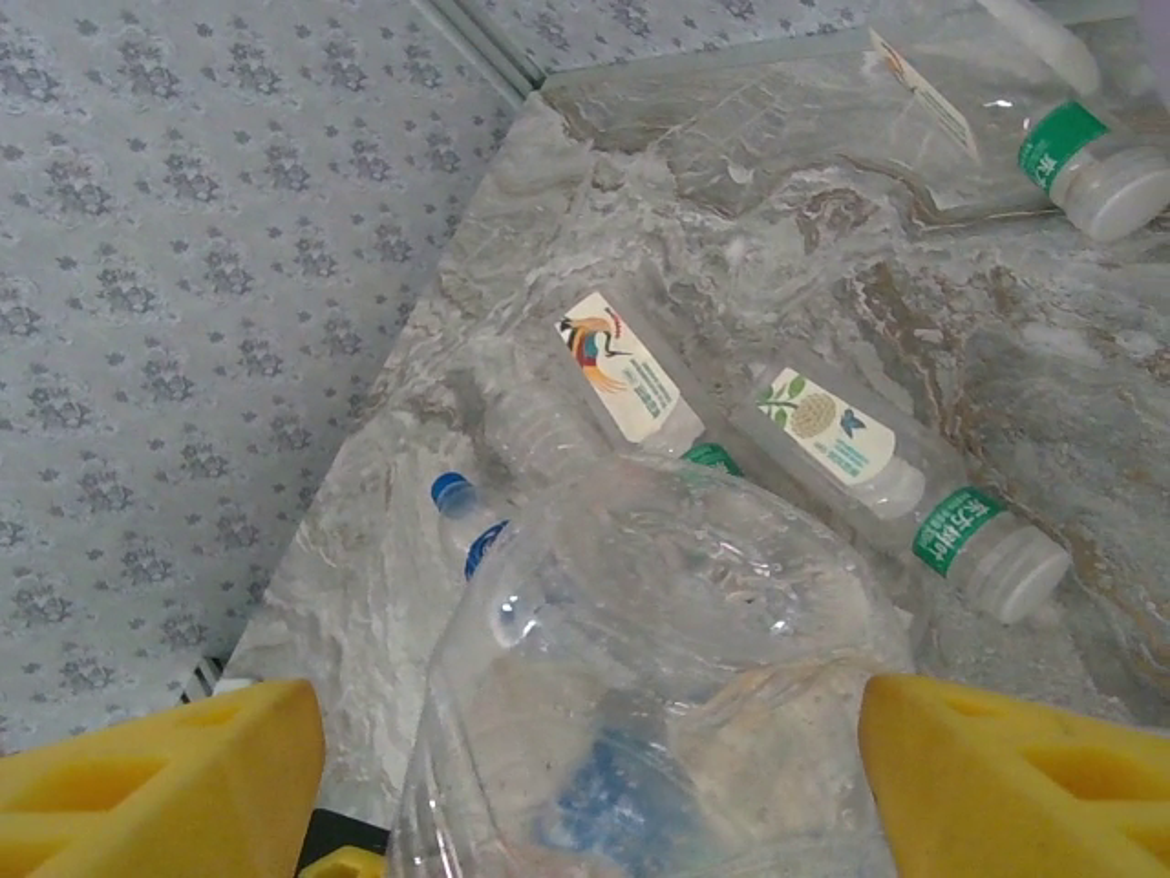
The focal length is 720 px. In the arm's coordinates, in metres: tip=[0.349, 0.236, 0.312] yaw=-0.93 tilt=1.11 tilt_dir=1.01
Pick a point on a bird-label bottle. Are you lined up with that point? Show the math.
Bird-label bottle: pixel (618, 372)
Going straight down, the gripper lands at: (1013, 815)
Gap right in the picture ≈ -0.141 m
Gap up in the picture ≈ 0.252 m
Picture right, in the arm's axes = (cos(yaw), sin(yaw)) = (cos(-0.93), sin(-0.93)) = (0.598, -0.802)
Picture up, in the arm's axes = (-sin(yaw), cos(yaw)) = (0.802, 0.598)
Move = gap right × picture right + gap up × picture up = -0.141 × (0.598, -0.802) + 0.252 × (0.802, 0.598) = (0.118, 0.264) m
Goal = tip + move = (0.349, 0.236) + (0.118, 0.264) = (0.467, 0.500) m
Distance to move = √(0.118² + 0.264²) = 0.289 m
Lined up (within 0.02 m)? 0.289 ≥ 0.02, so no
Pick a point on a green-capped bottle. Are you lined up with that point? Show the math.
Green-capped bottle: pixel (887, 476)
Going straight down, the gripper lands at: (1013, 815)
Gap right in the picture ≈ -0.003 m
Gap up in the picture ≈ 0.133 m
Picture right, in the arm's axes = (cos(yaw), sin(yaw)) = (cos(-0.93), sin(-0.93)) = (0.598, -0.802)
Picture up, in the arm's axes = (-sin(yaw), cos(yaw)) = (0.802, 0.598)
Move = gap right × picture right + gap up × picture up = -0.003 × (0.598, -0.802) + 0.133 × (0.802, 0.598) = (0.105, 0.082) m
Goal = tip + move = (0.349, 0.236) + (0.105, 0.082) = (0.454, 0.318) m
Distance to move = √(0.105² + 0.082²) = 0.133 m
Lined up (within 0.02 m)? 0.133 ≥ 0.02, so no
